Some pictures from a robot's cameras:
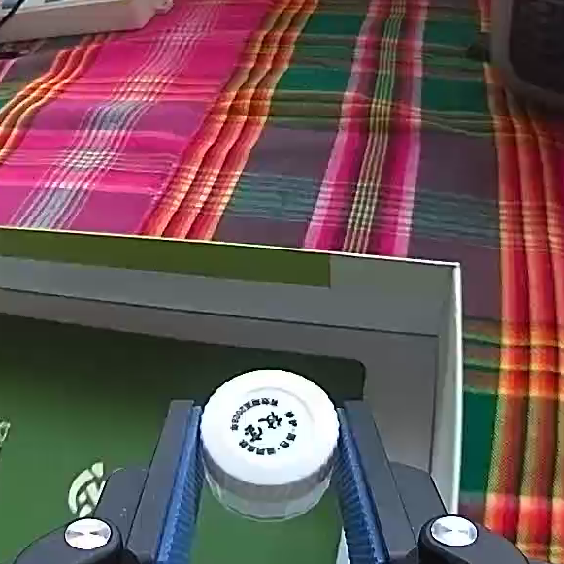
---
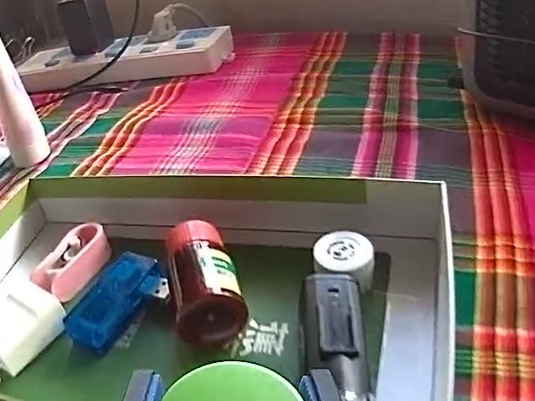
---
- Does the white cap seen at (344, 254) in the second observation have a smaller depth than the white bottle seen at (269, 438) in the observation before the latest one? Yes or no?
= no
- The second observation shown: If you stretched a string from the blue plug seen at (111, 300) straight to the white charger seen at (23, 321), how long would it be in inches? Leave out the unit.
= 1.7
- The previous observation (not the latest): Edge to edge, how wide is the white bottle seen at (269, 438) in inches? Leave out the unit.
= 1.0
